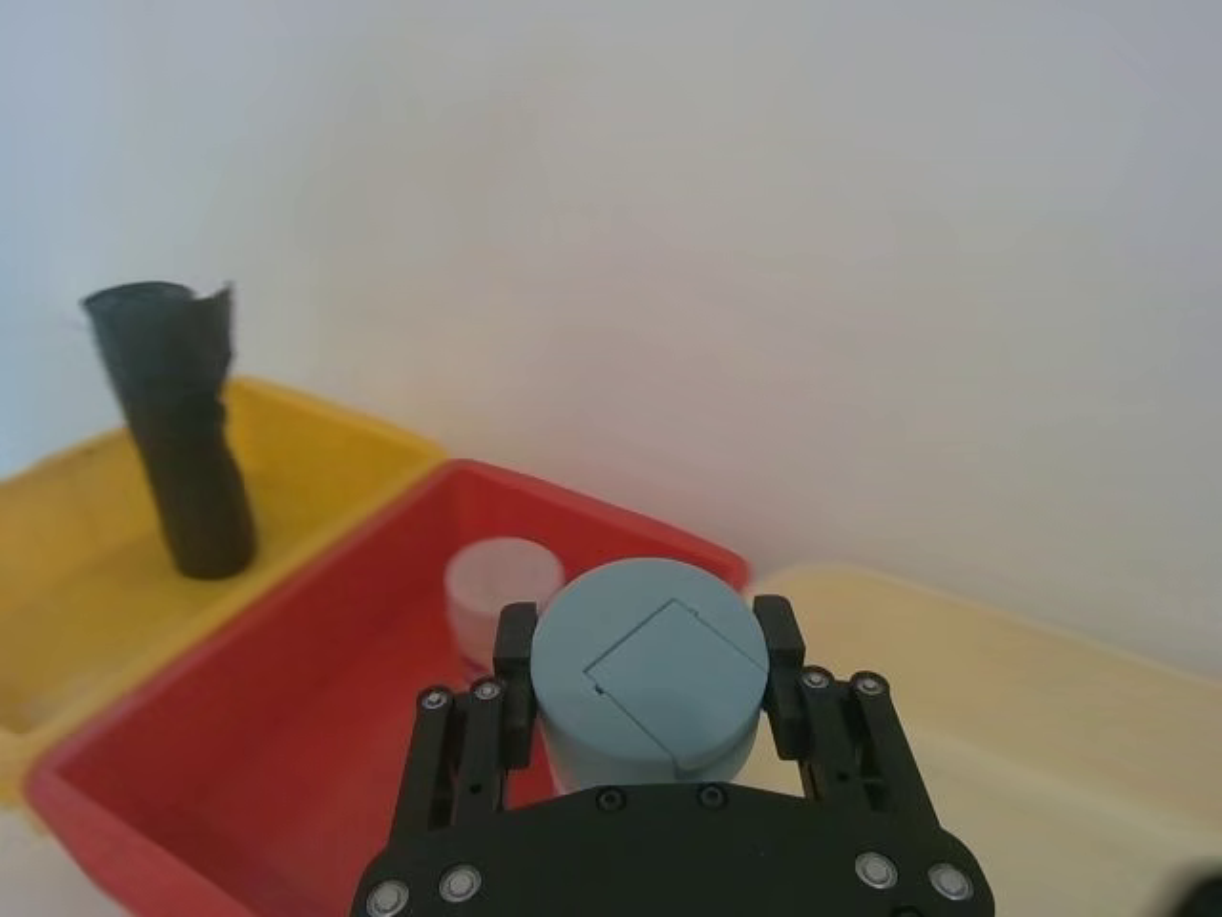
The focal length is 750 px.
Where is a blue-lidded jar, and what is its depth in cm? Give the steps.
Pixel: (650, 656)
Endpoints: (532, 680), (768, 663)
Size in pixels = sqrt((768 - 532)^2 + (680 - 663)^2) = 237 px
Actual size: about 4.6 cm
Distance = focal length * actual size / size in pixels = 750 * 4.6 / 237 = 14.6 cm
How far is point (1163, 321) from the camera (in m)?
0.26
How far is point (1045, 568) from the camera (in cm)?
32.9
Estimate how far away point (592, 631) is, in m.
0.15
